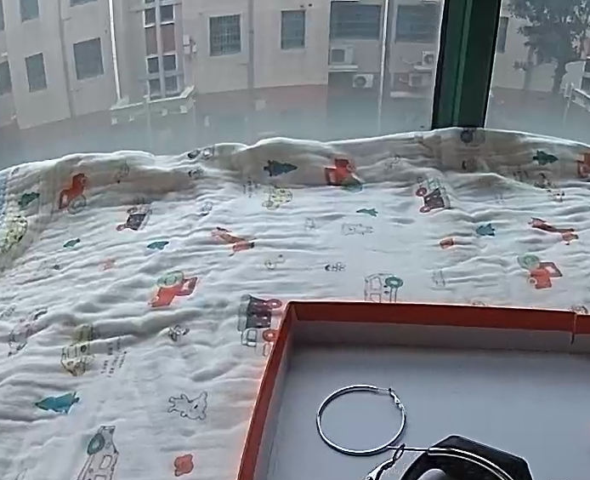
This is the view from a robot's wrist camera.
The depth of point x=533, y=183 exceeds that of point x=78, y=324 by 0.134 m.
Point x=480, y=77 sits 0.502 m from the camera.
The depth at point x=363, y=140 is 0.542 m.
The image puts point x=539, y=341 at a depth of 0.304 m.
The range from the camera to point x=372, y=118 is 0.560 m.
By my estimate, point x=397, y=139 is 0.529 m from the camera.
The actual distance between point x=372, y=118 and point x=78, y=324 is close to 0.362 m.
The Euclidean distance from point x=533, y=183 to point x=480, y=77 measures 0.125 m.
